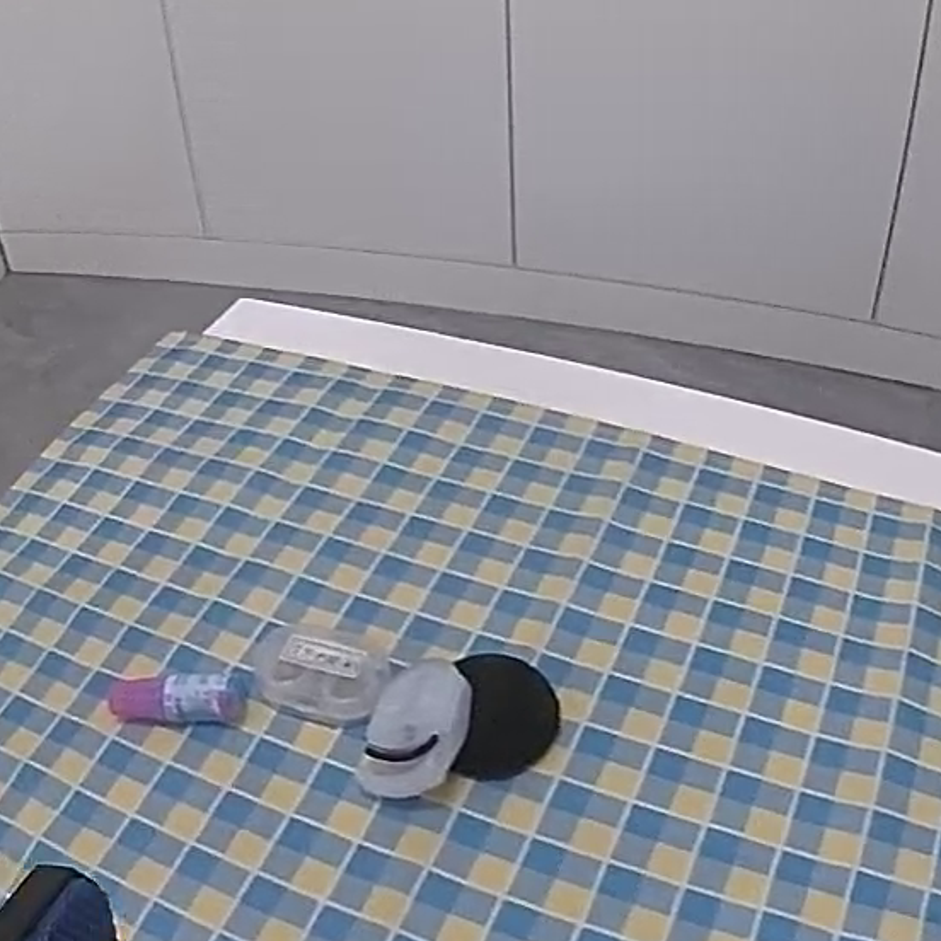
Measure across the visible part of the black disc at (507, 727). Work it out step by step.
Actual span ≈ 4.9 cm
Edges: (506, 775), (511, 654)
Apparent span = √((511 - 506)² + (775 - 654)²) = 121 px
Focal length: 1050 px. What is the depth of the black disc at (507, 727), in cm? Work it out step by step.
Distance = focal length × actual span / apparent span = 1050 × 4.9 / 121 = 42.5 cm
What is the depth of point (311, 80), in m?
1.210
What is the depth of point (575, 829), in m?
0.383
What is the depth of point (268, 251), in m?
1.429
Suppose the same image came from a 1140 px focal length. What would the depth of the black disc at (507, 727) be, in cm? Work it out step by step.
Distance = focal length × actual span / apparent span = 1140 × 4.9 / 121 = 46.2 cm
